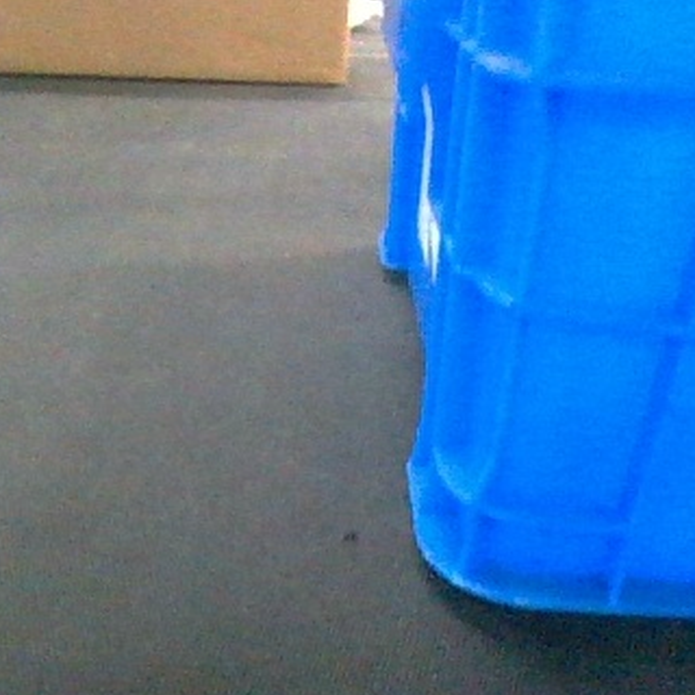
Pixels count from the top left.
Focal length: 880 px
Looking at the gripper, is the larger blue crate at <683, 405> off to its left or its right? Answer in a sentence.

Relative to the gripper, the larger blue crate at <683, 405> is on the right.

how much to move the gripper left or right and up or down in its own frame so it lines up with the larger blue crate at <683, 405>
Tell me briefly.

Go 8.9 cm to the right and 2.3 cm down.

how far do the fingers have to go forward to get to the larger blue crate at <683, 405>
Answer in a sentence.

Projected onto the approach axis, the distance from the fingertips to the larger blue crate at <683, 405> comes to 10.9 cm.

